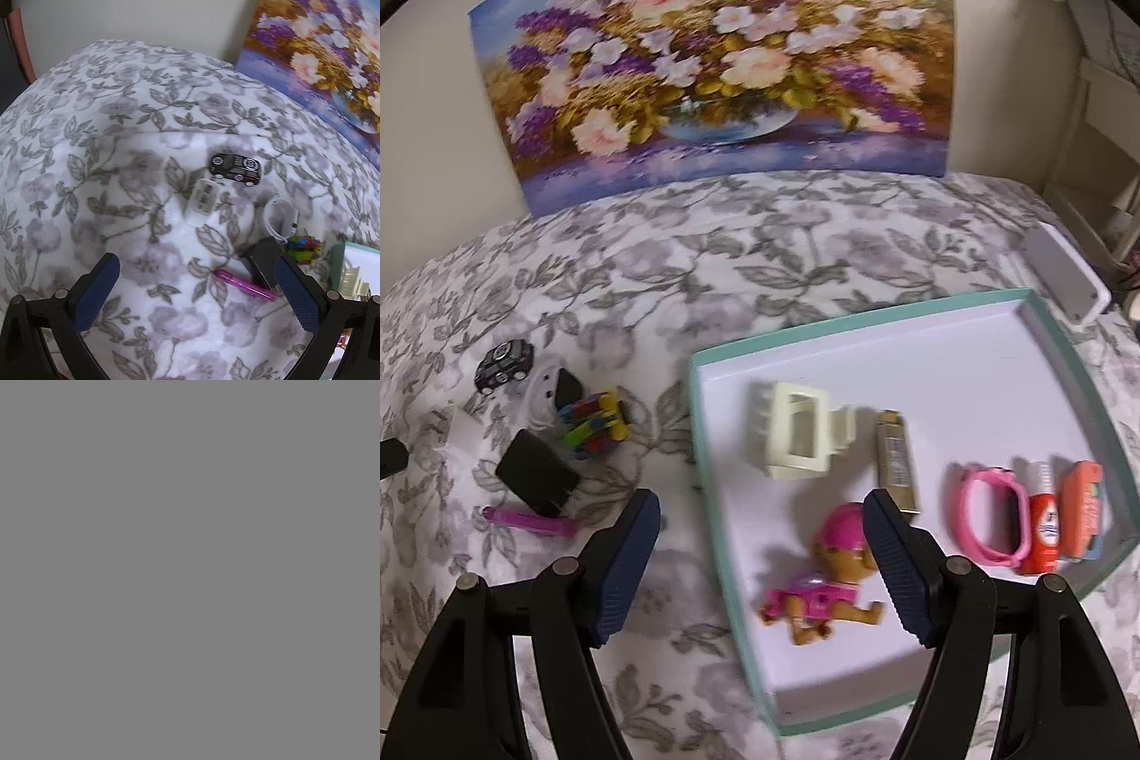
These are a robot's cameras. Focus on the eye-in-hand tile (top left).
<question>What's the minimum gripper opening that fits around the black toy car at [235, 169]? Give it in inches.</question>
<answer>~1.4 inches</answer>
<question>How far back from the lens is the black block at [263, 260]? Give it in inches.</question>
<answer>~7.3 inches</answer>
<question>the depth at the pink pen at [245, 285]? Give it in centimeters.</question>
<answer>~18.5 centimeters</answer>
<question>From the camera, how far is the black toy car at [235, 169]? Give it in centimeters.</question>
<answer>~22.9 centimeters</answer>
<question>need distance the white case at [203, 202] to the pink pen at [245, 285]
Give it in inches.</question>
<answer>~4.1 inches</answer>
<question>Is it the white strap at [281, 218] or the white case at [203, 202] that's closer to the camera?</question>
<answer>The white case</answer>
